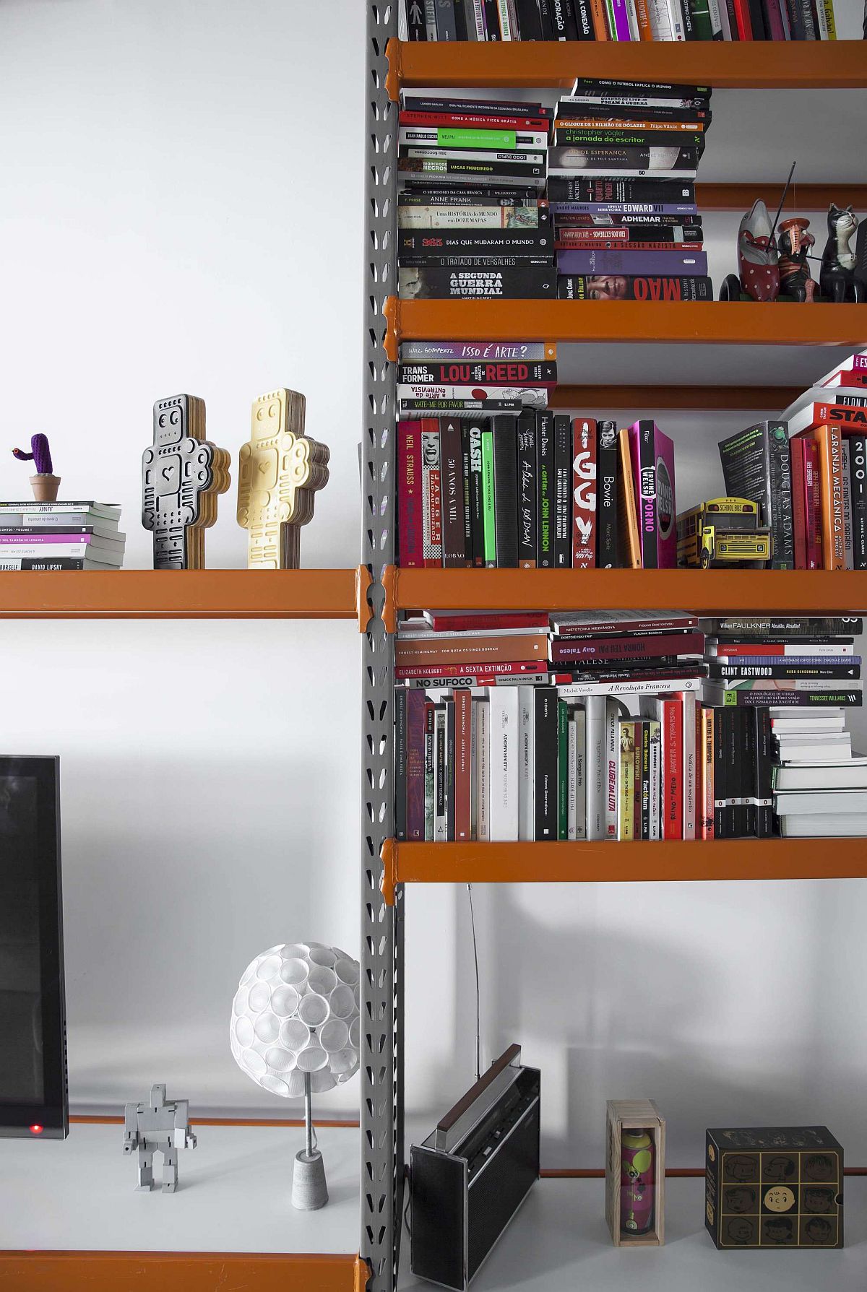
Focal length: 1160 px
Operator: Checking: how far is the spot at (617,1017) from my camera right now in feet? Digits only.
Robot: 7.0
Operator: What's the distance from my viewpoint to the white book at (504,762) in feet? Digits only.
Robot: 5.5
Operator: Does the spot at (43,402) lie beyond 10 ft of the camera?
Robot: No.
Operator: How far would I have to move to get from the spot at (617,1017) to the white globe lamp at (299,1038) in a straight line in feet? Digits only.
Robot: 2.1
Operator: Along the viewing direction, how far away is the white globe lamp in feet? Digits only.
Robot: 5.8
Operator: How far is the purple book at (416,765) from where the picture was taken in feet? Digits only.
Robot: 5.5
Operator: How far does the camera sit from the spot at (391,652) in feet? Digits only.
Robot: 5.4
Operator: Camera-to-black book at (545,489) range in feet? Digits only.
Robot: 5.6
